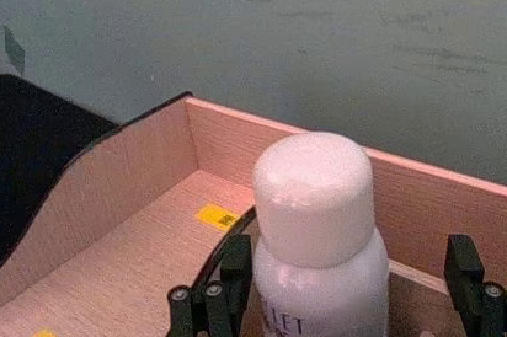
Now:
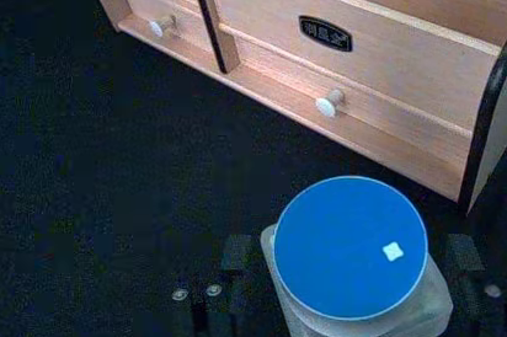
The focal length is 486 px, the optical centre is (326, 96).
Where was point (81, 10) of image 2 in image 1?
out of view
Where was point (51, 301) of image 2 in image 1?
out of view
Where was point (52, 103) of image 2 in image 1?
out of view
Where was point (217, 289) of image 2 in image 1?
on the gripper
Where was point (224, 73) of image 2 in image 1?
out of view
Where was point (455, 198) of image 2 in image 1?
out of view
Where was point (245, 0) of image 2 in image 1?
out of view
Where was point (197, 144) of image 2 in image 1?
out of view
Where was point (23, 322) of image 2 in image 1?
out of view
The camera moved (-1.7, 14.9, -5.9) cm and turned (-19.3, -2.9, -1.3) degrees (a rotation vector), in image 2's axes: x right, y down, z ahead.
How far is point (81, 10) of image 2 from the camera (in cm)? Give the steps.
Match in image 1: out of view, so can't triangulate
Estimated depth: about 38.1 cm
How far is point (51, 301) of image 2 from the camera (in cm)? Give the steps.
Match in image 1: out of view, so can't triangulate
Estimated depth: about 22.0 cm
